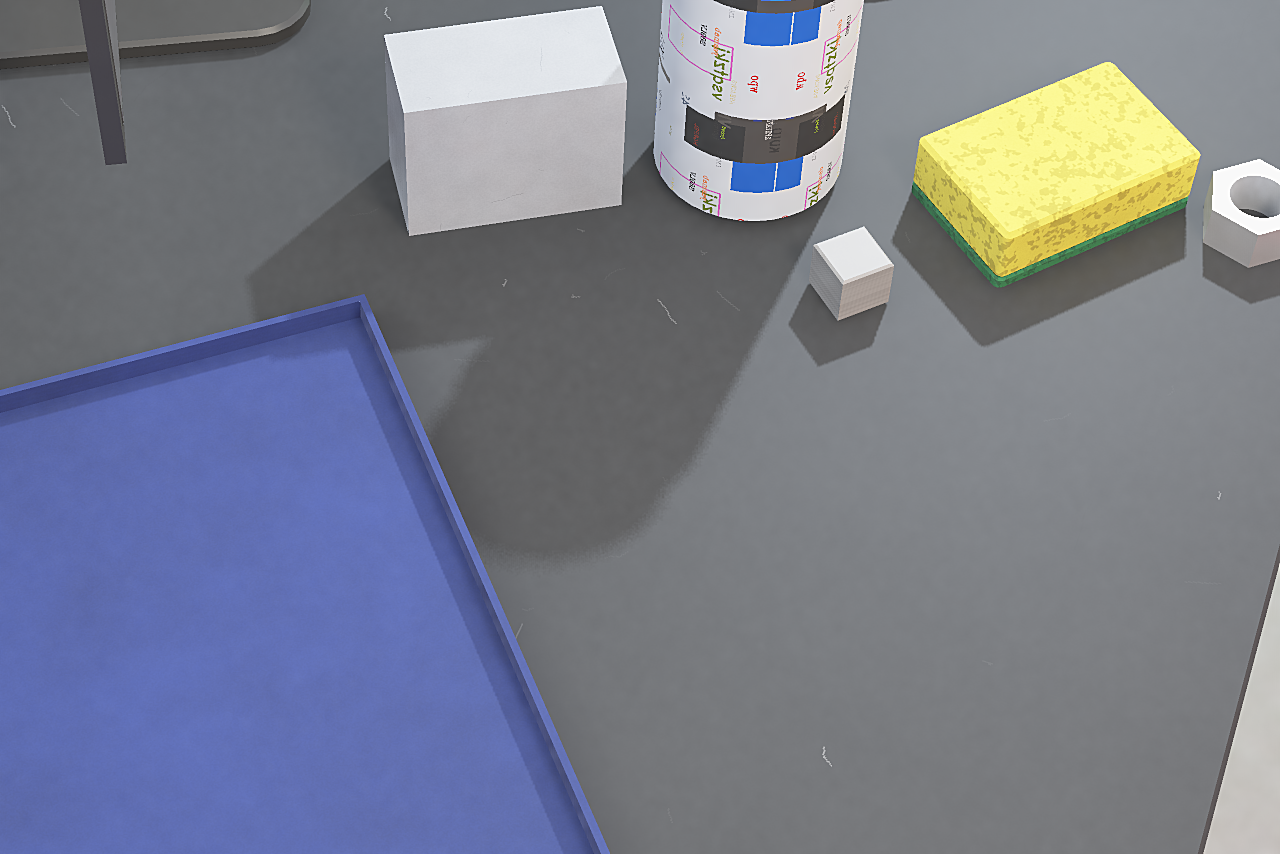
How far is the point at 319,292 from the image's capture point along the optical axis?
1.115m

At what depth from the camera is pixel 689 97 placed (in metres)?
1.102

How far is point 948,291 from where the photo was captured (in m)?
1.129

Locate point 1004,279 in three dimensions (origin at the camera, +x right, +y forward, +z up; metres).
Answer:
(0.150, 1.127, 0.061)

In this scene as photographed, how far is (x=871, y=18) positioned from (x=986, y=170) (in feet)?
0.443

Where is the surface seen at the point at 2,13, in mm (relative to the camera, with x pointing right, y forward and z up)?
(-279, 1197, 181)

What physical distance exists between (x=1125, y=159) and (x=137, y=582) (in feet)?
1.443

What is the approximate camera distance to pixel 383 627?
39.74 inches

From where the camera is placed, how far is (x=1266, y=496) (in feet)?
3.503

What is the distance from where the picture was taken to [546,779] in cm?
97.1

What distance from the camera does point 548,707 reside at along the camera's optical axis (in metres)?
0.994

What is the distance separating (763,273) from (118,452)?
27.4 cm

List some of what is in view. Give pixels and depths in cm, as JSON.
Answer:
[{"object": "block", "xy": [505, 119], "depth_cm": 109.7}, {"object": "cube", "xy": [851, 273], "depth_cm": 110.1}]

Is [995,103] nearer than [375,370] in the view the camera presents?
No

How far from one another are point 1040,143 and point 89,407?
1.326 ft

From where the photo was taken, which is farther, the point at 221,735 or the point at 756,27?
the point at 756,27

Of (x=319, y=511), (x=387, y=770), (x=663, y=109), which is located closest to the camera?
(x=387, y=770)

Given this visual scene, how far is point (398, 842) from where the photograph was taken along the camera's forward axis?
95.3 centimetres
